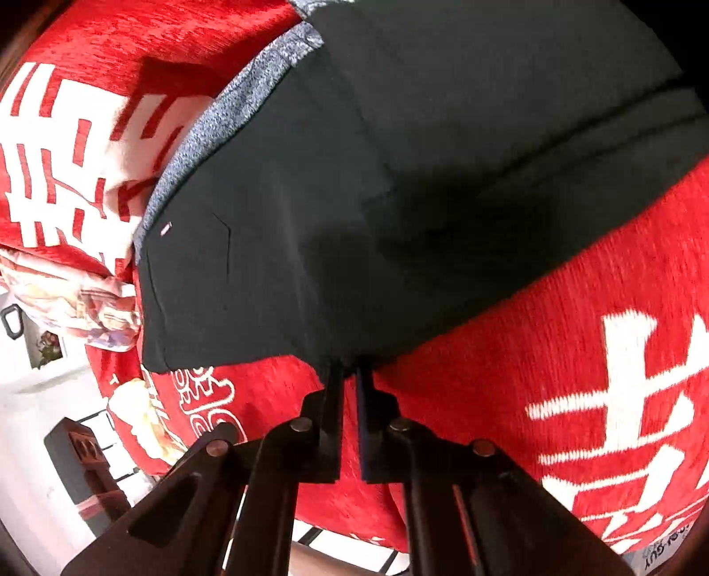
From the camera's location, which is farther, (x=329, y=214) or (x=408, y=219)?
(x=329, y=214)

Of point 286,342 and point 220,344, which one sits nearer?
point 286,342

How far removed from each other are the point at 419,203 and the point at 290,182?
0.246ft

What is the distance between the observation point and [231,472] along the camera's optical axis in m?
0.058

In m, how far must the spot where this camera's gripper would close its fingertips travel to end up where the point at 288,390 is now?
0.062

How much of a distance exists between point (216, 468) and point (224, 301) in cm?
14.3

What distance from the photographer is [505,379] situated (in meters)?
0.088

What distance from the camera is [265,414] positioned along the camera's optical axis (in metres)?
0.188

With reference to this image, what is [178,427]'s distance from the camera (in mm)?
379

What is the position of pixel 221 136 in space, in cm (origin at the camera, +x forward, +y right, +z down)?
(15.8, -9.3, -12.1)

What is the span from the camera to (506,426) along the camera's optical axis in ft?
0.291

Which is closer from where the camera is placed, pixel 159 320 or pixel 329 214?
pixel 329 214

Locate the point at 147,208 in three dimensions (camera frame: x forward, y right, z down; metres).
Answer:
(0.202, -0.197, -0.091)

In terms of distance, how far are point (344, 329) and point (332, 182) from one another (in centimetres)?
6.5

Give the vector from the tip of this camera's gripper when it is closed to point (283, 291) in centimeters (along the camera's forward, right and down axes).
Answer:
(1.7, -3.7, -4.2)

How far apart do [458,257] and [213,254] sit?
0.164 m

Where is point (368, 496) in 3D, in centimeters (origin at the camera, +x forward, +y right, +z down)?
(16.1, 1.4, 14.1)

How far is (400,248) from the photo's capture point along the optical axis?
0.096 meters

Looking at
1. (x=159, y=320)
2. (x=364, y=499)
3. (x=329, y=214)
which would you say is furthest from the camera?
(x=159, y=320)

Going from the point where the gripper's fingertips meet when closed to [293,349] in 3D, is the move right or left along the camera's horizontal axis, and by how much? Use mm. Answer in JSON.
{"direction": "left", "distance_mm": 34}

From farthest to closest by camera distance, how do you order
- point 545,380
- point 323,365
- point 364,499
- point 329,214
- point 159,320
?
point 159,320, point 364,499, point 323,365, point 329,214, point 545,380

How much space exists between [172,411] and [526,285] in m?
0.512

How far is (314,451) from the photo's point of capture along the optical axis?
0.067 metres

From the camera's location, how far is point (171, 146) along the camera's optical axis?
221 millimetres

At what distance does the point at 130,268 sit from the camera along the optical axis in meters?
0.362

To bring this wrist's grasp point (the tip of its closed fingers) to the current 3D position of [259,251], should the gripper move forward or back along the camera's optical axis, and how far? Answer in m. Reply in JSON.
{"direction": "forward", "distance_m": 0.025}

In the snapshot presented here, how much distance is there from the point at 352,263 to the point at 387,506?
172 mm
